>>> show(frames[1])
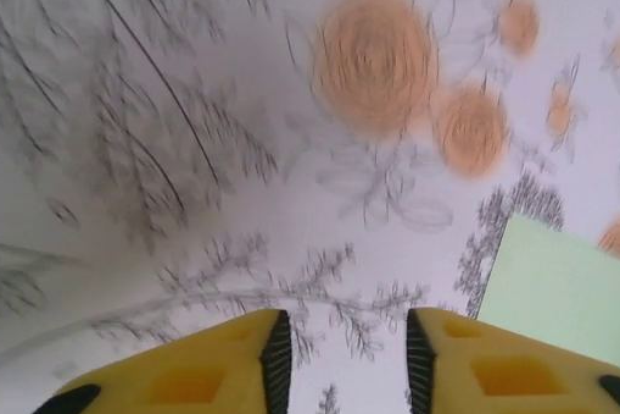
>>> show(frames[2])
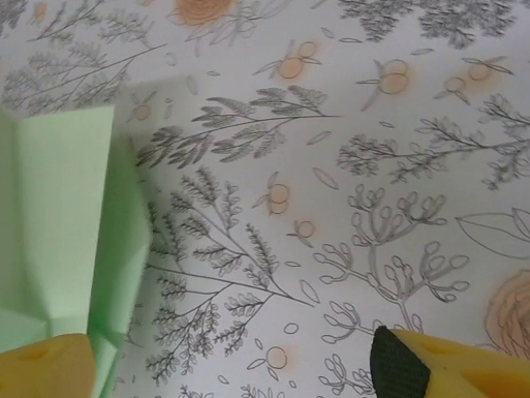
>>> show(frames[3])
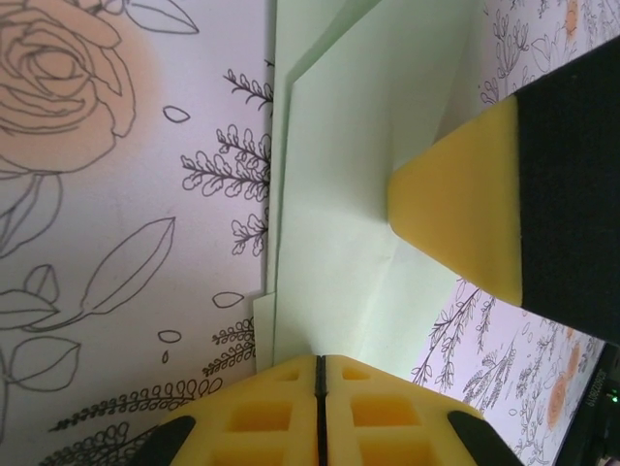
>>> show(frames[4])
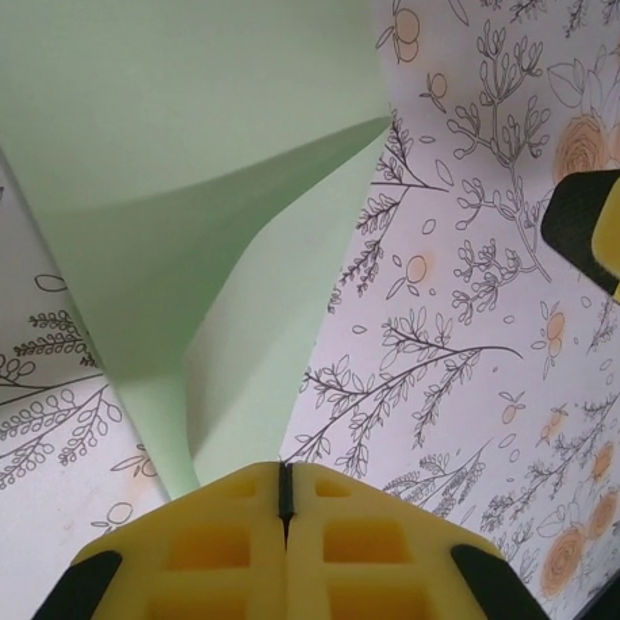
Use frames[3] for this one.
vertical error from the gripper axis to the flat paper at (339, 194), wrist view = Up: 39 mm.
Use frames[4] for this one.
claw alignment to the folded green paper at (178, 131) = Left: 23 mm, then up: 54 mm.
